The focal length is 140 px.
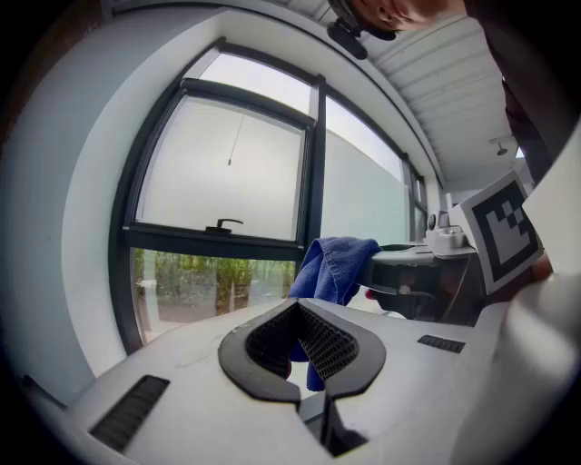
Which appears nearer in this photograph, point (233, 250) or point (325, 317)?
point (325, 317)

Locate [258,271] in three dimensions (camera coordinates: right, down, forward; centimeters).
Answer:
(-19.7, 23.2, 73.3)

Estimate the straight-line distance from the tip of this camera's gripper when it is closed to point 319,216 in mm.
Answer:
677

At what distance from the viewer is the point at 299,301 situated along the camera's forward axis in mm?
100

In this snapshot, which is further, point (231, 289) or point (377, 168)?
point (377, 168)

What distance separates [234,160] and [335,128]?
94.4 centimetres

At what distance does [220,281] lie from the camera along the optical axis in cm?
64.0

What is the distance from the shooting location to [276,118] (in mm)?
735

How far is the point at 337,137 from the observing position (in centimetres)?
103.0

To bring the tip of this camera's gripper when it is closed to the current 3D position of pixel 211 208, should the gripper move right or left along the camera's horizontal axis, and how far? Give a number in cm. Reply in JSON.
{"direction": "left", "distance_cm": 40.3}

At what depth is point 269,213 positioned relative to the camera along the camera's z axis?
2.439 feet

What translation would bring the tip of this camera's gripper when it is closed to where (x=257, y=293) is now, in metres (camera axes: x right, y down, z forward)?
(-0.215, 0.315, 0.618)

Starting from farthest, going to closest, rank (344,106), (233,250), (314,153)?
1. (344,106)
2. (314,153)
3. (233,250)

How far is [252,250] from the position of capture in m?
0.63

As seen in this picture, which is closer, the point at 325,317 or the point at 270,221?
the point at 325,317

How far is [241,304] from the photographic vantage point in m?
0.68

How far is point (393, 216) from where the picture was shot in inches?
56.54

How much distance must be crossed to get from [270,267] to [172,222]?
55.2 centimetres

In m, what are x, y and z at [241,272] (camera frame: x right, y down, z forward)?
(-0.282, 0.228, 0.691)

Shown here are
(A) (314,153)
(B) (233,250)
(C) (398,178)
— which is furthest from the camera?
(C) (398,178)

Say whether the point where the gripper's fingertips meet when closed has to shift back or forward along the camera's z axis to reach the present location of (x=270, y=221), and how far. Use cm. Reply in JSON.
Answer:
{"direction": "forward", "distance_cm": 63.7}

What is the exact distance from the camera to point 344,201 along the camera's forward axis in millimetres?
1008

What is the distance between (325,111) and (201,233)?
1.19m

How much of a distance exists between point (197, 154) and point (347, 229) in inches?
42.14

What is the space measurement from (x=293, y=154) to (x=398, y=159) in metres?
1.98

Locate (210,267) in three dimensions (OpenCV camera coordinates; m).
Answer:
(-0.422, 0.193, 0.619)

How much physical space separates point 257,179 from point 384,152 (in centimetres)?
176.3
